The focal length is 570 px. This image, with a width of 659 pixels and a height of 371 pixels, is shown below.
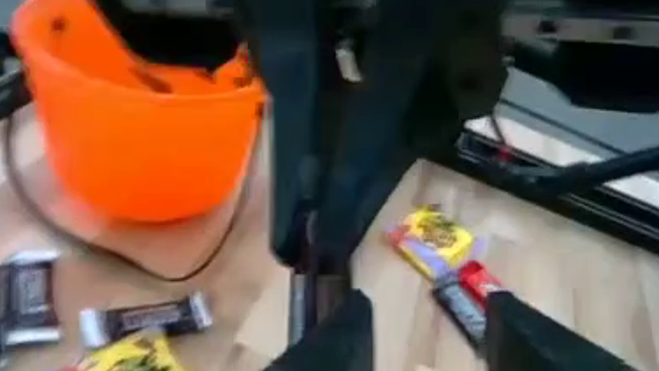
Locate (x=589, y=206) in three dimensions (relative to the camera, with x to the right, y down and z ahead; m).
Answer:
(0.302, 0.024, 0.635)

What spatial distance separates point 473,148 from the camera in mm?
663

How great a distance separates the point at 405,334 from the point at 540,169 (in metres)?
0.312

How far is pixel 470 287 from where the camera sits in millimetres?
494

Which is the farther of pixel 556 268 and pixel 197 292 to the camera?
pixel 556 268

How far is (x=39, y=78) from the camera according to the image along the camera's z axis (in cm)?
38.4

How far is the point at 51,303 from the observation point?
38.8 centimetres

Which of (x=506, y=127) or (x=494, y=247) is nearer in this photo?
(x=494, y=247)

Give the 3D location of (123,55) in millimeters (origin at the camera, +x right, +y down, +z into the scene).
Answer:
(-176, -111, 513)

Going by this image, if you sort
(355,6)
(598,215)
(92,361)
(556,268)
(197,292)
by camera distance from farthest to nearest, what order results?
(598,215) → (556,268) → (197,292) → (92,361) → (355,6)

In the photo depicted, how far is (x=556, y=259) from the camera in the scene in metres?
0.572

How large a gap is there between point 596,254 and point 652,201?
0.565 feet

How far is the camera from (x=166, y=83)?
538 mm

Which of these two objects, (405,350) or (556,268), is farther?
(556,268)

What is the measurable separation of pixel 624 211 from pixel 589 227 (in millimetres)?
59

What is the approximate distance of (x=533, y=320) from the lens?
0.087 meters

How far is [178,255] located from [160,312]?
58mm

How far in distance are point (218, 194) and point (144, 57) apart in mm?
275

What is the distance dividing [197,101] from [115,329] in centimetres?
15.9

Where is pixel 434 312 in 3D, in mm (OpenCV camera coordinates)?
(90, 107, 472)

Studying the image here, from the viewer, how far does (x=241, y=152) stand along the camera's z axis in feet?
1.502

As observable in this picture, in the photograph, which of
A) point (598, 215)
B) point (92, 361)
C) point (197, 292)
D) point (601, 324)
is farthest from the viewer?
point (598, 215)

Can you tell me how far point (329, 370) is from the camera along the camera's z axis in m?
0.072
